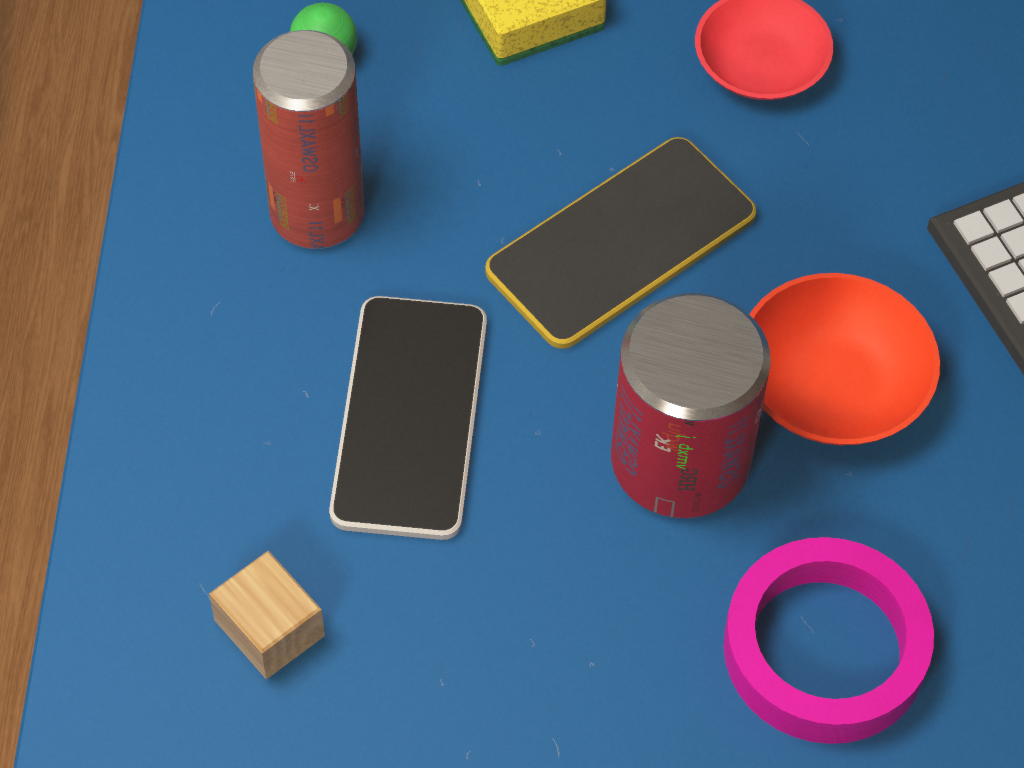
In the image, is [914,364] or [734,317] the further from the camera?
[914,364]

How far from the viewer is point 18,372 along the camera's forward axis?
2.302m

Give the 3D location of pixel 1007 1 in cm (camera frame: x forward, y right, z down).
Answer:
(147.9, 29.6, -22.9)

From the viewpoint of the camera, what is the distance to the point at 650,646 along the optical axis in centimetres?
125.7

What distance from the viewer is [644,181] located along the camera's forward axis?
1.397 metres

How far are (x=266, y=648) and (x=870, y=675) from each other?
11.98 inches

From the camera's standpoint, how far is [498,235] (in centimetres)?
138.6

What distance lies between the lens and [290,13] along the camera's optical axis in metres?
1.466

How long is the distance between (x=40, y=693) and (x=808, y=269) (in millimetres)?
477

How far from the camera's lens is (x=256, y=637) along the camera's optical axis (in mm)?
1220

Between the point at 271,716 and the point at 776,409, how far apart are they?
31.2 cm

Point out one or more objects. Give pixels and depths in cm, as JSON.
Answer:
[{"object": "can", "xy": [310, 138], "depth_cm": 128.7}]

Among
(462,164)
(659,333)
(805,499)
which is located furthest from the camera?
(462,164)

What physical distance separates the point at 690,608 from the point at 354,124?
30.9cm

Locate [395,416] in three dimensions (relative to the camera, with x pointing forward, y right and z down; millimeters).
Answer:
(1315, -62, 17)

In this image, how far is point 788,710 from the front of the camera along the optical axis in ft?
3.982

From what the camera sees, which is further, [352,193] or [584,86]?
[584,86]

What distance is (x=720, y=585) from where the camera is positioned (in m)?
1.275
